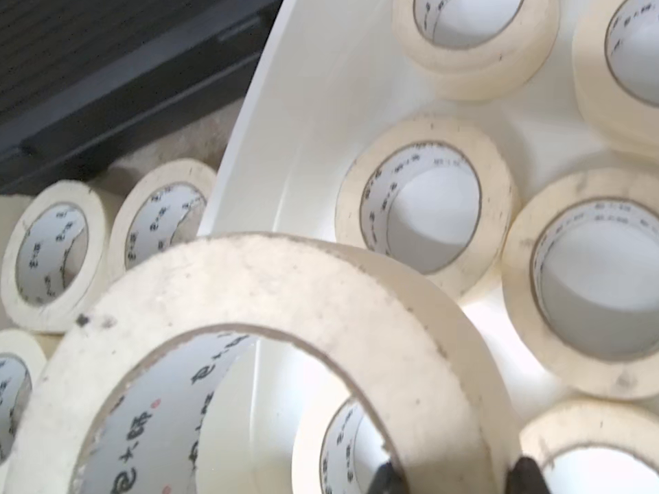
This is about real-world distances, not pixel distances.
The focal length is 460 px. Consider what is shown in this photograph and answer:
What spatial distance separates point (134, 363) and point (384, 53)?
0.935 ft

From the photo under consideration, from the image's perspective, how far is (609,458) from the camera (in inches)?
8.88

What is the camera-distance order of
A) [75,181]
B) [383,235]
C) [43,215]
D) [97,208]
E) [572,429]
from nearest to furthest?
[572,429]
[383,235]
[97,208]
[43,215]
[75,181]

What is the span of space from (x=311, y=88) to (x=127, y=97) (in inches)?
6.61

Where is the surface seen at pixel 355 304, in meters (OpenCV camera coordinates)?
(0.006, 0.011, 0.094)

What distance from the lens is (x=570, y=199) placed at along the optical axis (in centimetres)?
22.9

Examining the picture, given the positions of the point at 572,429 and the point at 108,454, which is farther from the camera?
the point at 572,429

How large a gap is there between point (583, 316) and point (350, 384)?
210 millimetres

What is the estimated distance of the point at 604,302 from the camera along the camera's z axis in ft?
0.792

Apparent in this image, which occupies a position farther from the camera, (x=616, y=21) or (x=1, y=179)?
(x=1, y=179)

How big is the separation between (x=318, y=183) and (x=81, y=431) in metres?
0.233

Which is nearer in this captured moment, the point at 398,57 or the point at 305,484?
the point at 305,484

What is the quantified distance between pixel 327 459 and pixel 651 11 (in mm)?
323

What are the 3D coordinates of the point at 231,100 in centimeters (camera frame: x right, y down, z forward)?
(-7.9, -11.9, 43.2)

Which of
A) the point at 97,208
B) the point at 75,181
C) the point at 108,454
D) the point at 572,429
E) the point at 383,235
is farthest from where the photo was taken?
the point at 75,181

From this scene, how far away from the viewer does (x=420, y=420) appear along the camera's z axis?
0.086 metres

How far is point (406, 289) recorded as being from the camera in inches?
3.86

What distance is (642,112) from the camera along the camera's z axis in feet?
0.714

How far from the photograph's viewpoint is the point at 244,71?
0.390 metres

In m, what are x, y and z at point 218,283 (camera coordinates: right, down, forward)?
(-0.022, 0.007, 0.109)

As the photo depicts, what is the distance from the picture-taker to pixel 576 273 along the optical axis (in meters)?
0.253

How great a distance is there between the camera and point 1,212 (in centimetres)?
56.8

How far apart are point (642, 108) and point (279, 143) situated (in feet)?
0.716
